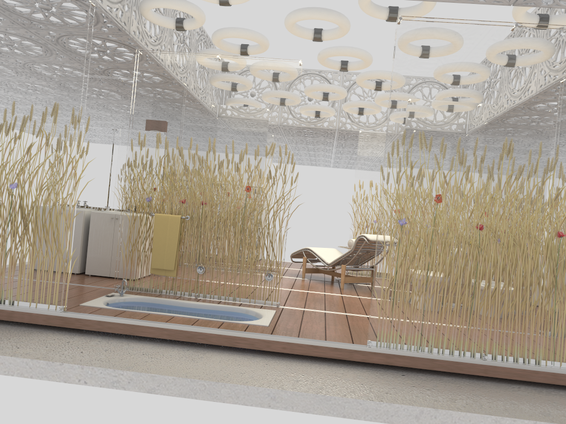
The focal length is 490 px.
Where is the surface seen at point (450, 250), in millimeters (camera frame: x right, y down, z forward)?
(1288, 300, 3775)

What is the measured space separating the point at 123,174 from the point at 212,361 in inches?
146

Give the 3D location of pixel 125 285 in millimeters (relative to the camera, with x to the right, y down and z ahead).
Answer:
(-1570, 729, 4878)

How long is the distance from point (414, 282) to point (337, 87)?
15.6 feet

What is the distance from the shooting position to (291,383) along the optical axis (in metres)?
3.33

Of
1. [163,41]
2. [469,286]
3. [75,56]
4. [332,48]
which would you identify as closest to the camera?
[469,286]

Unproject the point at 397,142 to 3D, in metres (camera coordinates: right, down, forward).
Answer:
(0.89, -0.54, 3.82)

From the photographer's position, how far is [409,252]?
380 centimetres

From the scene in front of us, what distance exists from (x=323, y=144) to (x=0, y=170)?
8.91m

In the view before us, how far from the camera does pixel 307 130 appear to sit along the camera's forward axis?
10.3m

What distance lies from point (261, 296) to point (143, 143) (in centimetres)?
207

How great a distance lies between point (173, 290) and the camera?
5.23 meters

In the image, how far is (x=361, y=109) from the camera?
9241mm

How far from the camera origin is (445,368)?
379 centimetres

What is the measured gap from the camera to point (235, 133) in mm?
5190

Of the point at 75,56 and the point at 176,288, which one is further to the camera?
the point at 176,288

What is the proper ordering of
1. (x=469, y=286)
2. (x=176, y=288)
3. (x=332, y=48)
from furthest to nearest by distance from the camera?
(x=332, y=48)
(x=176, y=288)
(x=469, y=286)

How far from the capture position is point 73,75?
4042 mm

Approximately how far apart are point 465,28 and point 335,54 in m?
2.46

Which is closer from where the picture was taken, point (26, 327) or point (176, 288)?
point (26, 327)

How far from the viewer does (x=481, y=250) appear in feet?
12.3

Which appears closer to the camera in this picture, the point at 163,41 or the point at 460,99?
the point at 460,99

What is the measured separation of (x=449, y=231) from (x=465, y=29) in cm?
157
